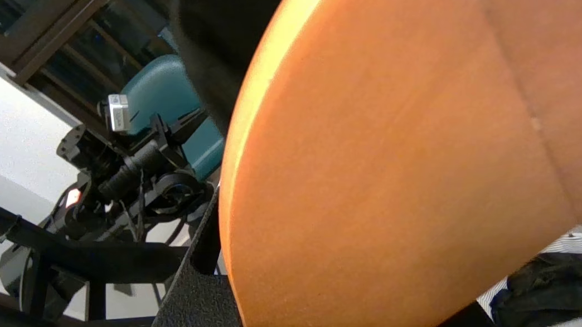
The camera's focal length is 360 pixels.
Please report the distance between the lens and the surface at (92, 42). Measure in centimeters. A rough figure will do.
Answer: 132 cm
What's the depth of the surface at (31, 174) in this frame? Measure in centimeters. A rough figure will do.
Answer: 135 cm
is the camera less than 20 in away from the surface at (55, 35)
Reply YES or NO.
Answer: NO
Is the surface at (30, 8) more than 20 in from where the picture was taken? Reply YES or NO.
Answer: YES
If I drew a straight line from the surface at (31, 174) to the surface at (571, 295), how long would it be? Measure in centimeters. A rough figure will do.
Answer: 170 cm
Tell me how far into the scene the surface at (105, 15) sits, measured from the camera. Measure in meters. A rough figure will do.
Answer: 1.31 m
